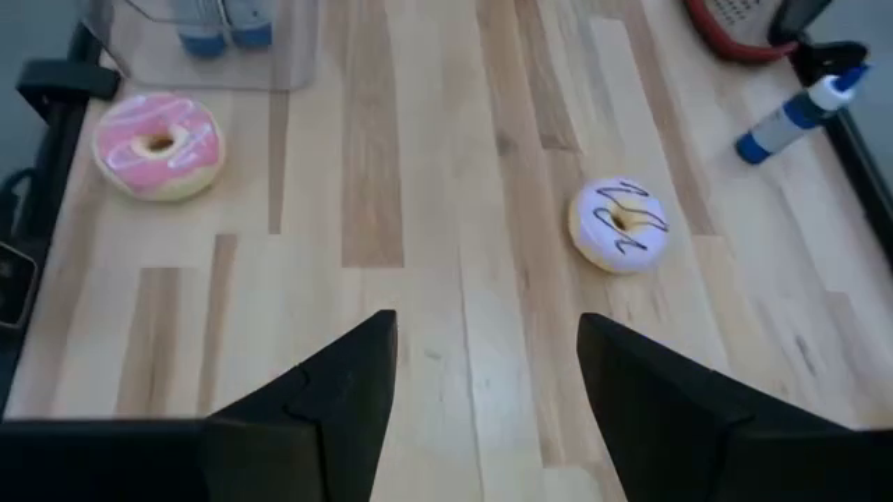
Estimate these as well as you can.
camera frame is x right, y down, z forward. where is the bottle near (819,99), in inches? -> (12.9, -5.4, 15.4)
